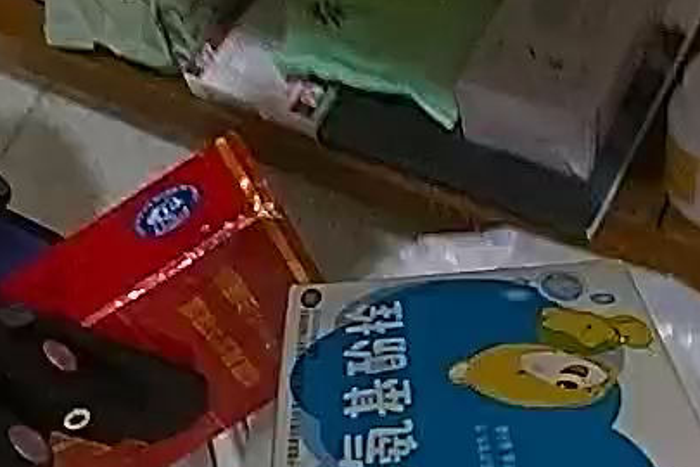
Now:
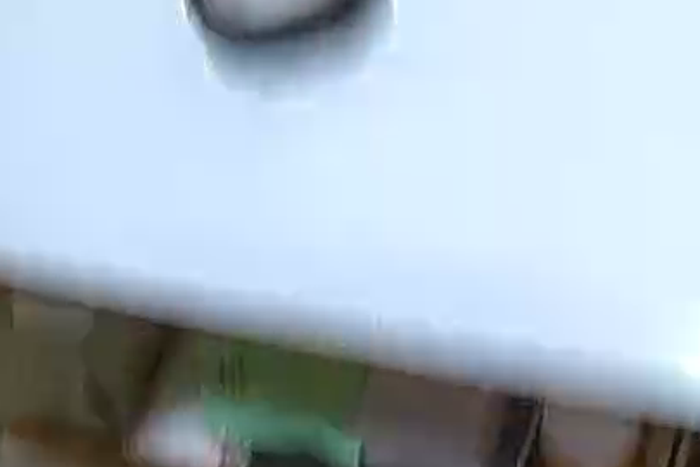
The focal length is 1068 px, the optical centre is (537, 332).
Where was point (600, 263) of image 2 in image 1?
out of view
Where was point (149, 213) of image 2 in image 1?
out of view
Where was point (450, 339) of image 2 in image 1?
out of view
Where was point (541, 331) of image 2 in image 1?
out of view
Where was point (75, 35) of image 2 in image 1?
out of view
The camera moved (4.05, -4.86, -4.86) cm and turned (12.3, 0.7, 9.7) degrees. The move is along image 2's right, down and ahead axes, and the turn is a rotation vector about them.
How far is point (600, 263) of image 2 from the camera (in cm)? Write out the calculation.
Same point in image 1: out of view, so can't triangulate
Estimated depth ~ 21.5 cm
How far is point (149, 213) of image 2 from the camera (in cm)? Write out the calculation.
Same point in image 1: out of view, so can't triangulate
Estimated depth ~ 24.2 cm
